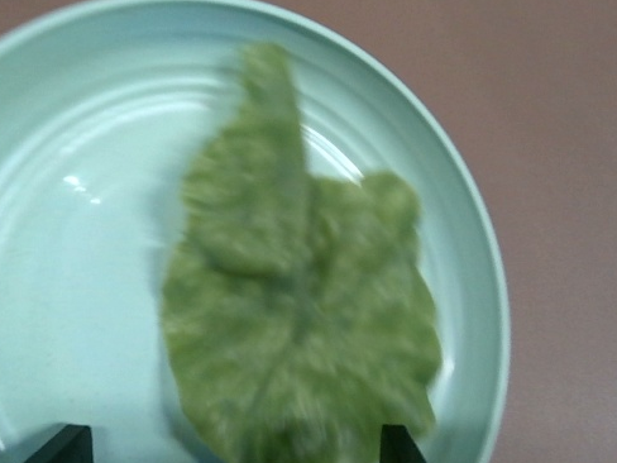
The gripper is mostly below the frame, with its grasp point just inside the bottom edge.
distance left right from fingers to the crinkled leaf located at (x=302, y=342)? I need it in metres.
0.022 m right

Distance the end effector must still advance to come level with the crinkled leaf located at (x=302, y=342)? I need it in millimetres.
approx. 6 mm

